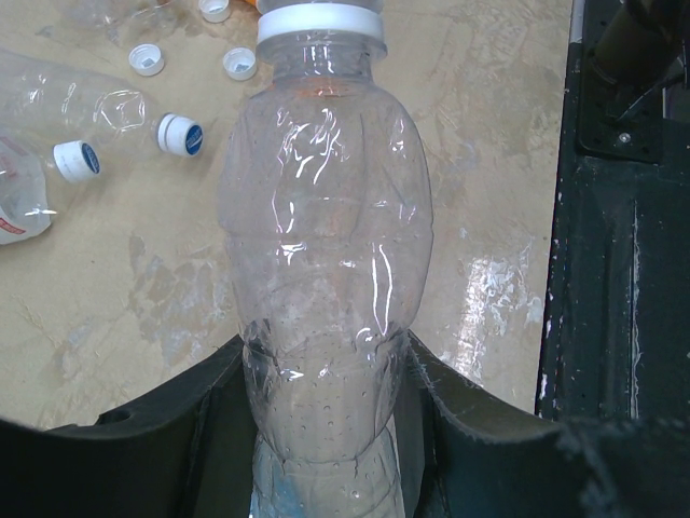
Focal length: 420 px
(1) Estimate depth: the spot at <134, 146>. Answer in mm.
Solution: Approximately 334 millimeters.
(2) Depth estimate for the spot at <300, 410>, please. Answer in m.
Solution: Approximately 0.089 meters.
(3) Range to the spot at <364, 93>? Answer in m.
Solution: Approximately 0.096 meters.
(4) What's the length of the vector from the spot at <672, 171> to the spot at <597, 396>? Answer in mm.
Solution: Approximately 206 millimeters.
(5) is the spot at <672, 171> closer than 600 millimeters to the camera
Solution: Yes.
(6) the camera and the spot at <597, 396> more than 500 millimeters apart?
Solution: No.
